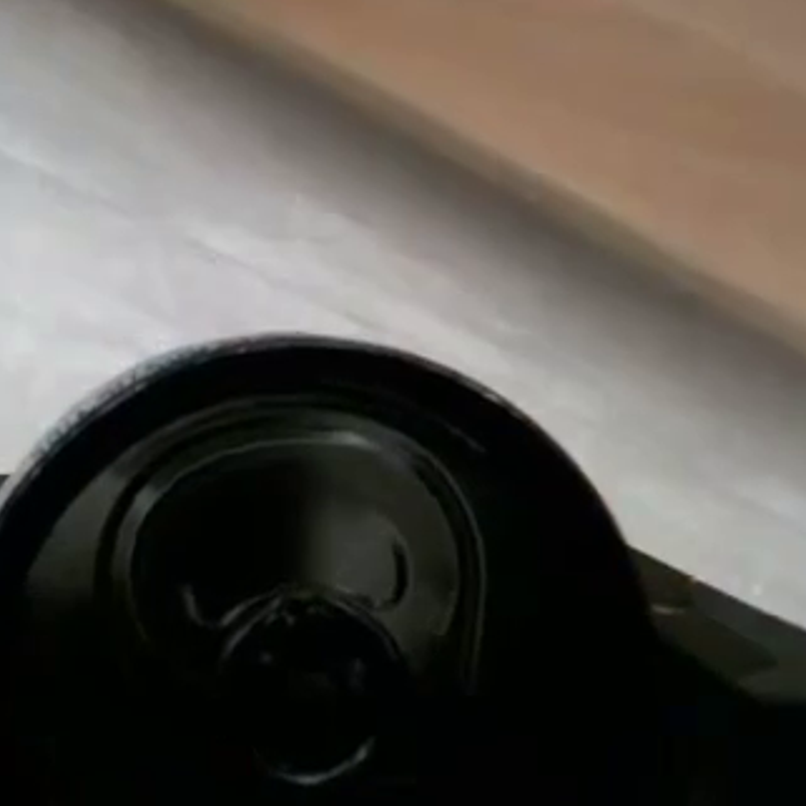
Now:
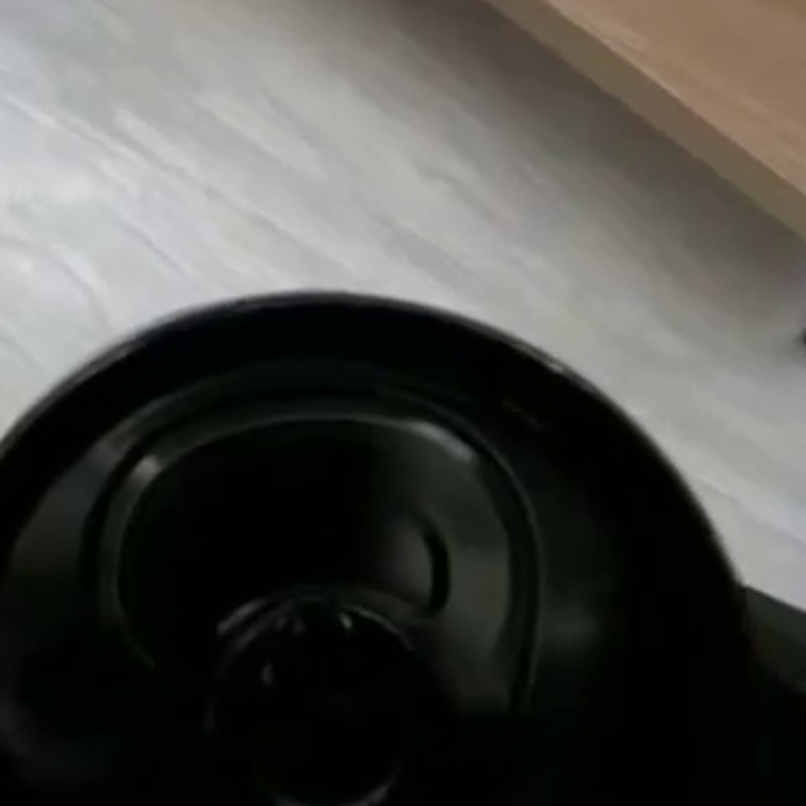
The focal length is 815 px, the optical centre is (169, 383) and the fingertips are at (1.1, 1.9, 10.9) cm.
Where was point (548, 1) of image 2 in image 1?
[521, 164]
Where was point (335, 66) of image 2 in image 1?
[359, 231]
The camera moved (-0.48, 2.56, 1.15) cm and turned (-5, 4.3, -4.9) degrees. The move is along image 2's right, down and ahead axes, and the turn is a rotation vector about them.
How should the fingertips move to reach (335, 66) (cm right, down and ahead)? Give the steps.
Same point in image 1: (359, 231)
Lens distortion: small
Corrected for the turn = (359, 231) rotated by (5, -4.3, 4.9) degrees = (314, 173)
Shift in y = 173 - 66 = 107 px
Pixels from centre = 173 - 383 = -210 px
Depth = (focal length * move down - pixels from centre * move ahead) / shift = (815 * 2.56 - (-210) * 1.15) / 107 = (2086.4 - (-241.5)) / 107 = 2327.9 / 107 = 21.8 cm
Right of the camera = (x - centre x) * depth / focal length = (335 - 169) * 21.8 / 815 = 4.4 cm
Down from the camera = (y - centre y) * depth / focal length = (66 - 383) * 21.8 / 815 = -8.5 cm
From the fingertips = (right, down, depth) - fingertips = (4.4, -8.5, 21.8) - (1.1, 1.9, 10.9) = (3.3, -10.4, 10.9) cm
Would closing now pinch that exact spot? no
